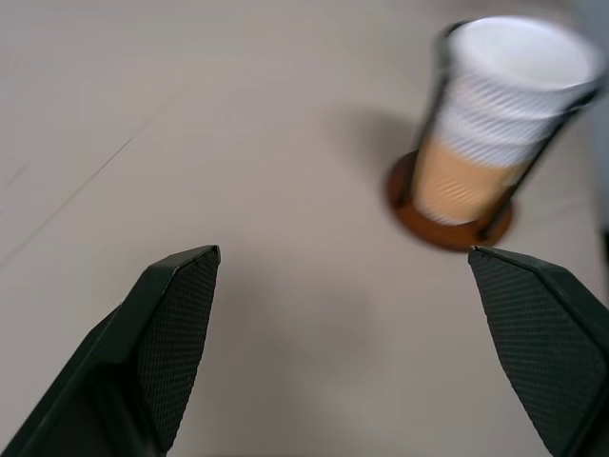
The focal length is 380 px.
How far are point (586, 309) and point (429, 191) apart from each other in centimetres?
20.2

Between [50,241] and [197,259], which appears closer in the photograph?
[197,259]

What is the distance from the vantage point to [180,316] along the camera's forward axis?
74 millimetres

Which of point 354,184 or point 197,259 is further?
point 354,184

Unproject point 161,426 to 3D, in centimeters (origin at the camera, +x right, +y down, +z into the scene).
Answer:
(-2.6, 3.5, 6.6)

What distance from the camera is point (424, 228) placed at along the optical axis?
27.5cm

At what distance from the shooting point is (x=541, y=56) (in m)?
0.196

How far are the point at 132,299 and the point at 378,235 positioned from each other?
226mm

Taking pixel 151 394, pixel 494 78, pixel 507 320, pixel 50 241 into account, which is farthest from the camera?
pixel 50 241

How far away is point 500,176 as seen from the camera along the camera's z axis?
0.749ft

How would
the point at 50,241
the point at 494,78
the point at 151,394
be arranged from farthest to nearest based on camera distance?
the point at 50,241, the point at 494,78, the point at 151,394

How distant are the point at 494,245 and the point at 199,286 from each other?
25.1 centimetres

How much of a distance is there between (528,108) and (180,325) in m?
0.195

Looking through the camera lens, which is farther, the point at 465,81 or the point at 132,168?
the point at 132,168

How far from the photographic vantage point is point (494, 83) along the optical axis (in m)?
0.185

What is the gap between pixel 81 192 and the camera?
29.7cm

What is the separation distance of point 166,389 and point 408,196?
245 mm

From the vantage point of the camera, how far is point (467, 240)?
267 millimetres

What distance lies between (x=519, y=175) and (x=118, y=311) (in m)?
0.238

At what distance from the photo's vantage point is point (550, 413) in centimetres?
7.0

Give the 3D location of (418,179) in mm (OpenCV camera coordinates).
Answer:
(80, -36, 266)

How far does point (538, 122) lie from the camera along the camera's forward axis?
193 millimetres

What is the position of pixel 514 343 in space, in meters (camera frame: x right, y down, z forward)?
(0.046, 0.025, 0.082)
